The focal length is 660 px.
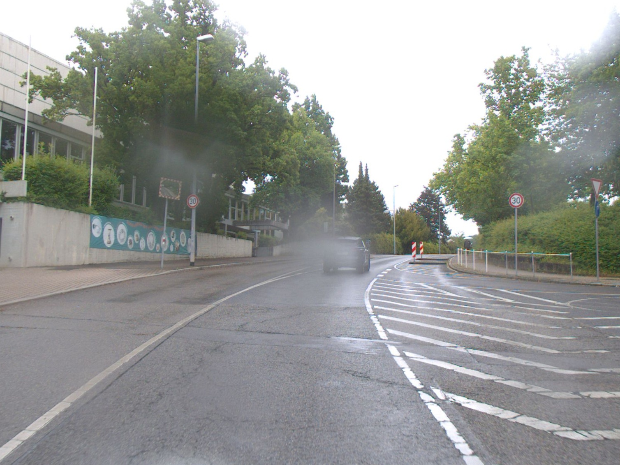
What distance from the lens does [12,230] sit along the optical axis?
1017 inches

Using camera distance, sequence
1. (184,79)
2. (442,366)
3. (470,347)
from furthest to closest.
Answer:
(184,79)
(470,347)
(442,366)

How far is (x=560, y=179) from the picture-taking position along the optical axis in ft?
123

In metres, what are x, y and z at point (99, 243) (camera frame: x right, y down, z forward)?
(-9.64, 0.49, 30.25)

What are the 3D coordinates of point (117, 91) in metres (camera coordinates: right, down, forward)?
(-10.25, -7.14, 35.13)

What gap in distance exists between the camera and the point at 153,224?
35287mm

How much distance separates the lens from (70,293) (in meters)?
16.8

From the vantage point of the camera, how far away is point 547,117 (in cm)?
3716

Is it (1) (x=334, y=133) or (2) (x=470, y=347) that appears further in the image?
(1) (x=334, y=133)

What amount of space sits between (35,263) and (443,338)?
68.3 ft

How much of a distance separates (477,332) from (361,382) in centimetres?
407

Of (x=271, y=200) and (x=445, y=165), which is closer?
(x=271, y=200)

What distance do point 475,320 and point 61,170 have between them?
68.3ft

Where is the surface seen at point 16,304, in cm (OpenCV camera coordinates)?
(-624, 146, 1398)

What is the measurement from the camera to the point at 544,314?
518 inches

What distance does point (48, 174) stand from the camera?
27.0 m

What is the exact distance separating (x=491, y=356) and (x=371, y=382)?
7.56 feet

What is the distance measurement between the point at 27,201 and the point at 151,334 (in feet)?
60.5

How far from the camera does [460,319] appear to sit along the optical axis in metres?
11.9

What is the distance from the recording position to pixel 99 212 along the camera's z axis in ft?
101

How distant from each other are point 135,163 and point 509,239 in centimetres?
2062

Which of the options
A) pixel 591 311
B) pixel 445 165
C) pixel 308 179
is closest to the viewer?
pixel 591 311

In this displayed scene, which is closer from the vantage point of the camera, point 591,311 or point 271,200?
point 591,311
